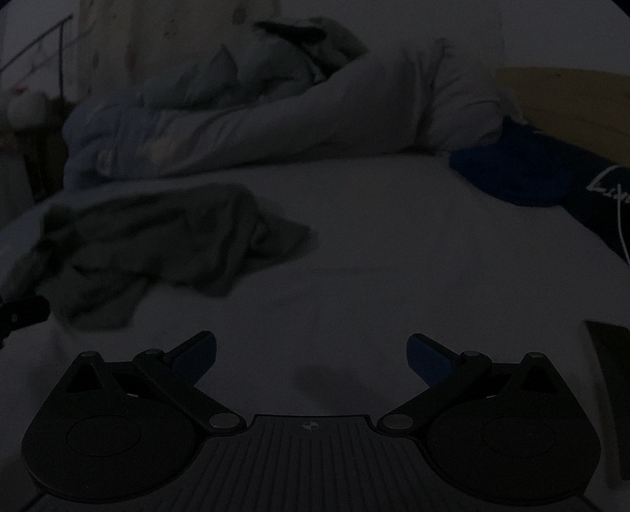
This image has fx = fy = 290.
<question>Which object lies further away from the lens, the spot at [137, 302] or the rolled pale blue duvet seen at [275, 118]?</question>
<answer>rolled pale blue duvet seen at [275, 118]</answer>
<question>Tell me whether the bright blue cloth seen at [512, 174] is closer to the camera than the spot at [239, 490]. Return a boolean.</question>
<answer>False</answer>
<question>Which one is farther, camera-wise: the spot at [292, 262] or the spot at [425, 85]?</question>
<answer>spot at [425, 85]</answer>
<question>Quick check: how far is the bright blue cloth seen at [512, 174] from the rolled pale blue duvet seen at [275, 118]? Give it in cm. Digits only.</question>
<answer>54</answer>
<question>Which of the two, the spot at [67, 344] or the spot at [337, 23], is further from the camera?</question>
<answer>spot at [337, 23]</answer>
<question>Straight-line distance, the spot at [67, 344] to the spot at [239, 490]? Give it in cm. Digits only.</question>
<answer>27</answer>
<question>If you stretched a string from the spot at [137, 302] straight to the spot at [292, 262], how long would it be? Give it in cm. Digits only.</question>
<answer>16</answer>
